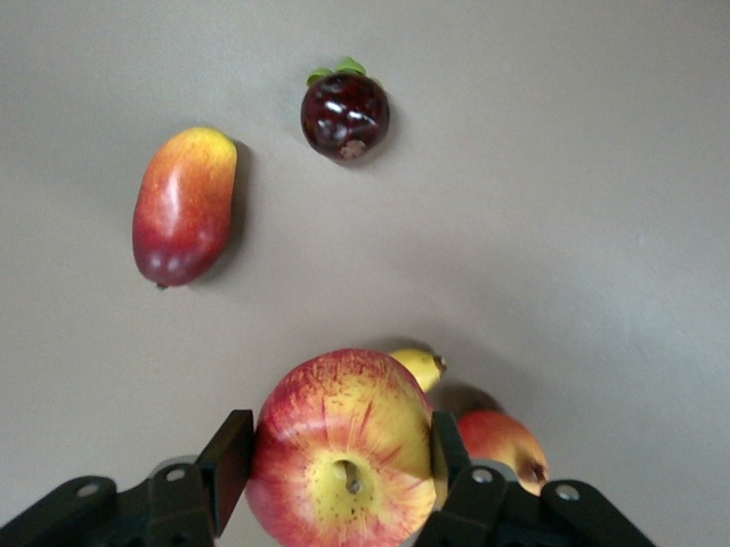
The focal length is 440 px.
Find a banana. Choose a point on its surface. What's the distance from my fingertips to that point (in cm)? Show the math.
Where the fingertips would meet: at (340, 445), depth ≈ 16.4 cm
Banana: at (427, 365), depth ≈ 33.2 cm
Ahead = object depth − fingertip depth = 33.2 − 16.4 = 16.8 cm
Right of the fingertips ≈ 5.4 cm
Down from the fingertips ≈ 0.3 cm
Straight-line distance = √(ahead² + right² + down²) = √(16.8² + 5.4² + 0.3²) = 17.6 cm
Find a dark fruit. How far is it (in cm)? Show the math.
Position in the image: (346, 108)
Edge pixels: (302, 128), (384, 94)
Size in pixels = √((384 − 302)² + (128 − 94)²) = 89 px
True size ≈ 5.8 cm
Depth = focal length × true size ÷ size in pixels = 440 × 5.8 ÷ 89 = 28.7 cm
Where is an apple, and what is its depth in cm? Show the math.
Position in the image: (340, 478)
Edge pixels: (254, 447), (429, 447)
Size in pixels = 429 − 254 = 175 px
True size ≈ 5.8 cm
Depth = focal length × true size ÷ size in pixels = 440 × 5.8 ÷ 175 = 14.6 cm
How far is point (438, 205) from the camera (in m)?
0.337
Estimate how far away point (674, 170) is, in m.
0.317
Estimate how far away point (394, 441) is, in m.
0.141
